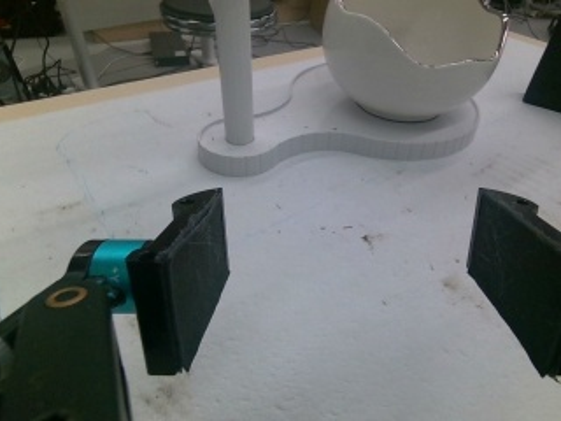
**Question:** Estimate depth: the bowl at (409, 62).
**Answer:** 240 mm

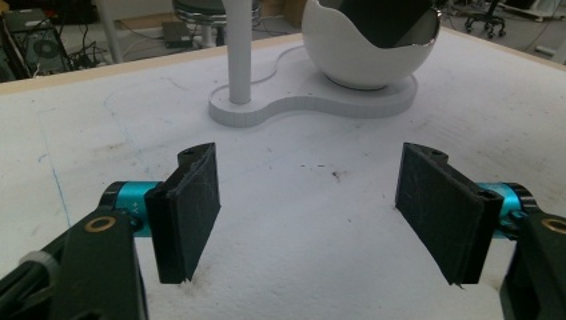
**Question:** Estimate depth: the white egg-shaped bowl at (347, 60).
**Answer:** 272 mm

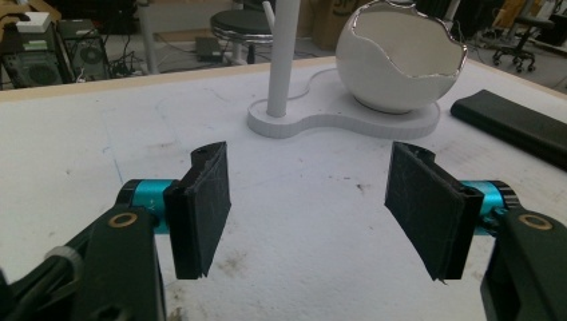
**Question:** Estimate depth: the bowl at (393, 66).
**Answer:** 277 mm

